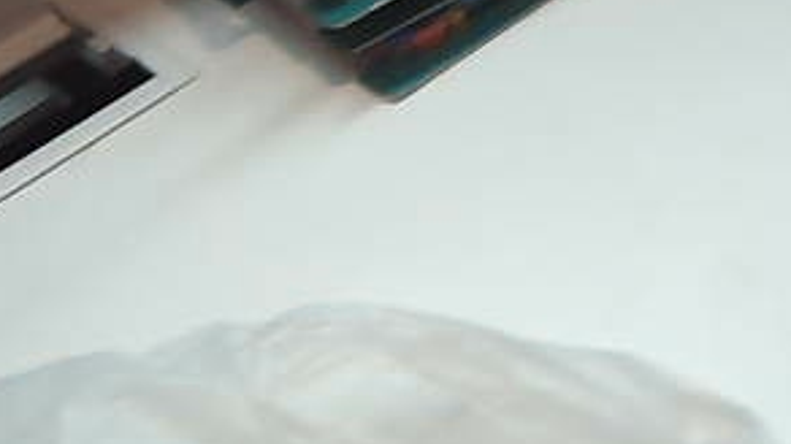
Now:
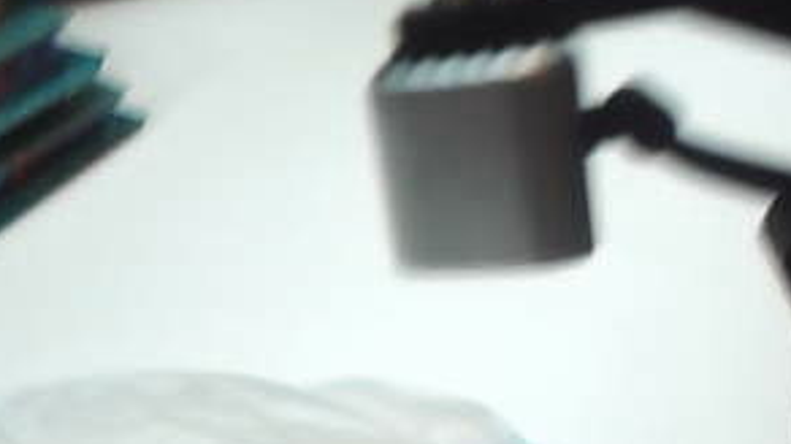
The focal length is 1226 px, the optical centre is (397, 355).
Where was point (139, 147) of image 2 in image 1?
out of view
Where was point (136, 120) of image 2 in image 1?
out of view
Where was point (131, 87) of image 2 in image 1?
out of view
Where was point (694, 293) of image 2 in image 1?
out of view
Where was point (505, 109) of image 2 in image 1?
out of view
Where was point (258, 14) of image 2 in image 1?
out of view
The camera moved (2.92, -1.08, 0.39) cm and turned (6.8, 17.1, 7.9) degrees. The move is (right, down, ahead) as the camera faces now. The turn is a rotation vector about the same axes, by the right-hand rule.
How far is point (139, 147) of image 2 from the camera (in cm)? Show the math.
Same point in image 1: out of view, so can't triangulate
Depth by eye ~ 49.4 cm
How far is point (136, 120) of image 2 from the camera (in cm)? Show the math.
Same point in image 1: out of view, so can't triangulate
Depth by eye ~ 50.7 cm
